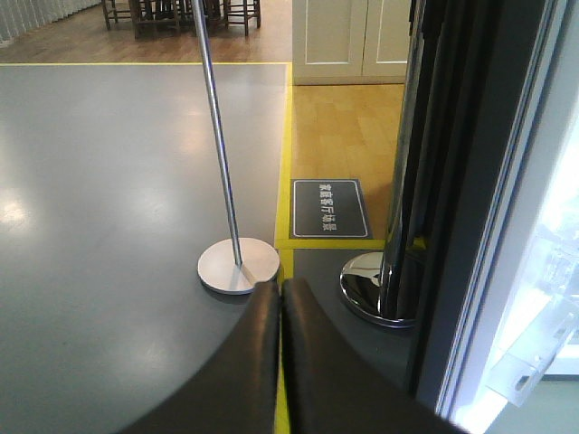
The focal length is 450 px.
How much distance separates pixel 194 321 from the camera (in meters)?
1.32

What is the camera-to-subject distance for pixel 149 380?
3.811ft

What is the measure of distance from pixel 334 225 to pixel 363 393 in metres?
1.67

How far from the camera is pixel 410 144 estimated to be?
3.680 ft

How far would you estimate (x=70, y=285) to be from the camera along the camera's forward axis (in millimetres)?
1480

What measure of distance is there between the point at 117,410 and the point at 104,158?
149.0 centimetres

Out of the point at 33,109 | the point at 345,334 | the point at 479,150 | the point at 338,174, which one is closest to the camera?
the point at 479,150

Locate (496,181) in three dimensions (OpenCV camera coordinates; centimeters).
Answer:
(23.2, -1.7, 47.0)

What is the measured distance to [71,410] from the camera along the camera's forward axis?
109.2cm

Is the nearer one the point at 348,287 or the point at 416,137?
the point at 416,137

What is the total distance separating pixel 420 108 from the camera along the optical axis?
3.545 ft

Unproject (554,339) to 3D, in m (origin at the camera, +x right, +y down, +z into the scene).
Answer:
(0.400, 0.204, 0.642)

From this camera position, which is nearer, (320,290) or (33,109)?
(320,290)

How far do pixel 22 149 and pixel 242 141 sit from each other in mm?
1183

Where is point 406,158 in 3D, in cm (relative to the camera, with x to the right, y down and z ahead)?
(33.6, -9.9, 114.1)

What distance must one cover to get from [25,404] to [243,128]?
5.837 feet

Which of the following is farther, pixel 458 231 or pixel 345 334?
pixel 345 334

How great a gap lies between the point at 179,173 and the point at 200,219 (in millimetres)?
428

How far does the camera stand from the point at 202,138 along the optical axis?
2474 millimetres

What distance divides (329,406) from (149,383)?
48.01 inches

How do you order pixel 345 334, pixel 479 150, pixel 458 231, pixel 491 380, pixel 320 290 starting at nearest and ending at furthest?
pixel 479 150, pixel 458 231, pixel 491 380, pixel 345 334, pixel 320 290

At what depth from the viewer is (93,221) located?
1799 mm

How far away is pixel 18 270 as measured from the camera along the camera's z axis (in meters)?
1.55
